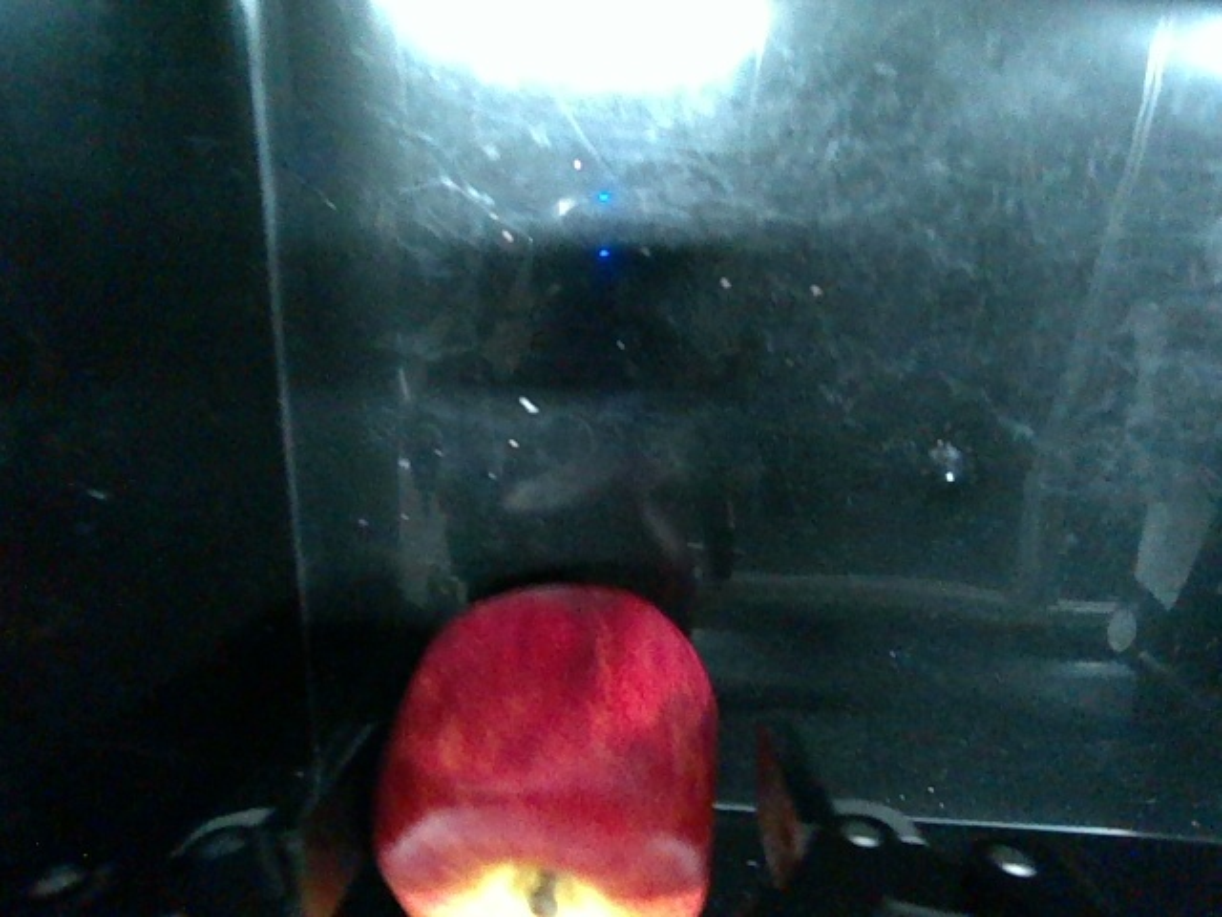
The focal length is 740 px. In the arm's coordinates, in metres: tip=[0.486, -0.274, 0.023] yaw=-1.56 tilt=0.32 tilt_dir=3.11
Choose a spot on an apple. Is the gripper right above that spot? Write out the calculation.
Apple: pixel (547, 755)
Where the gripper would land: (576, 675)
Gap right in the picture: about -0.001 m
Gap up in the picture: about 0.027 m (measured in the arm's xy plane; from this camera angle, the point appears below the landing spot)
Picture right, in the arm's axes = (cos(yaw), sin(yaw)) = (cos(-1.56), sin(-1.56)) = (0.011, -1.000)
Picture up, in the arm's axes = (-sin(yaw), cos(yaw)) = (1.000, 0.011)
Move = gap right * picture right + gap up * picture up = -0.001 * (0.011, -1.000) + 0.027 * (1.000, 0.011) = (0.027, 0.001) m
Goal = tip + move = (0.486, -0.274) + (0.027, 0.001) = (0.513, -0.273) m
Distance to move = sqrt(0.027^2 + 0.001^2) = 0.027 m
Lined up (within 0.02 m)? 0.027 >= 0.02, so no
